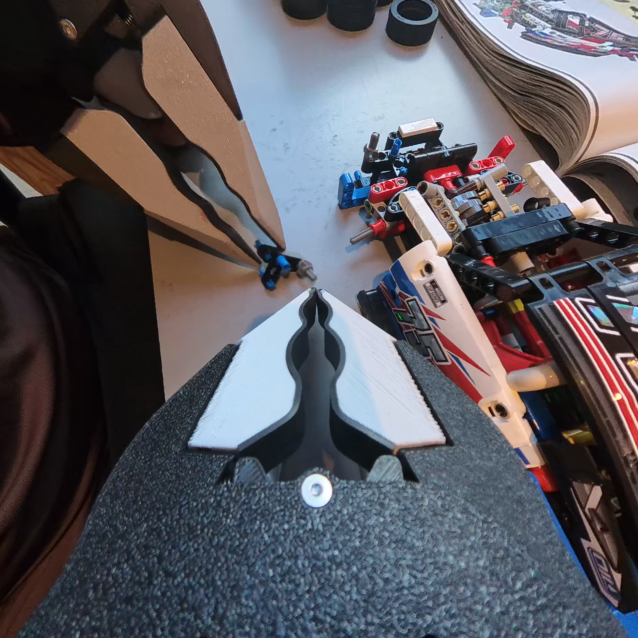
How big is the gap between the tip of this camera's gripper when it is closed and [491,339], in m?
0.094

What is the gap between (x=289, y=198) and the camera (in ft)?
0.617

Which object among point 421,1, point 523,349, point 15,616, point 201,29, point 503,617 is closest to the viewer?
point 503,617

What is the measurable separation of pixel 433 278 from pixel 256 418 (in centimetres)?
9.4

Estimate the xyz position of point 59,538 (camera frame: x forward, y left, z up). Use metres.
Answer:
(0.191, 0.185, -0.156)

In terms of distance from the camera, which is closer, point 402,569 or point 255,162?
point 402,569

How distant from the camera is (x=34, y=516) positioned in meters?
0.172

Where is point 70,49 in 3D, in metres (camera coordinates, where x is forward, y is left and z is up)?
(0.102, 0.095, 0.103)

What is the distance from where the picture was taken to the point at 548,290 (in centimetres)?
9.4

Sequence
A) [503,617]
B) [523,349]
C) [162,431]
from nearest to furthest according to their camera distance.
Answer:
[503,617], [162,431], [523,349]

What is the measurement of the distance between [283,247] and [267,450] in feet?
0.392

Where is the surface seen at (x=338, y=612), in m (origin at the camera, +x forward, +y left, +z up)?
(0.038, -0.003, -0.042)

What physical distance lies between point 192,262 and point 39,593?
0.815 feet

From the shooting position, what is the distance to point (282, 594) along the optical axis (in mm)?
40

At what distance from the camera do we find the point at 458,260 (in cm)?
11.7

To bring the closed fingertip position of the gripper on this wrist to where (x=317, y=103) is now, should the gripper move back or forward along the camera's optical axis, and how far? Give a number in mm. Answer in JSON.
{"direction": "forward", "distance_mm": 63}

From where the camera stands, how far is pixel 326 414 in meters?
0.145

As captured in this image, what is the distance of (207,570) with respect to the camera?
4.2 cm

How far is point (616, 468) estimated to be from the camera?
76mm

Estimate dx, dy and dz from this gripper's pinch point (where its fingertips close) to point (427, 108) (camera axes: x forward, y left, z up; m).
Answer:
(0.063, -0.088, 0.155)

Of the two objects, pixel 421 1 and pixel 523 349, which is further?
pixel 421 1

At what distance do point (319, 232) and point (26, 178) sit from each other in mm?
989

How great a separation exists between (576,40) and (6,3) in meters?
0.355

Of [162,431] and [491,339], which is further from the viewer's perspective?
[491,339]

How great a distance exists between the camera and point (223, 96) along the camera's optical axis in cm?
11.8

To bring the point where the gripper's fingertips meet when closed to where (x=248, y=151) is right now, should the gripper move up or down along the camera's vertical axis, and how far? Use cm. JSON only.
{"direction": "up", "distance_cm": 6.8}

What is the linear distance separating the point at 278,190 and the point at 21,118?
124 mm
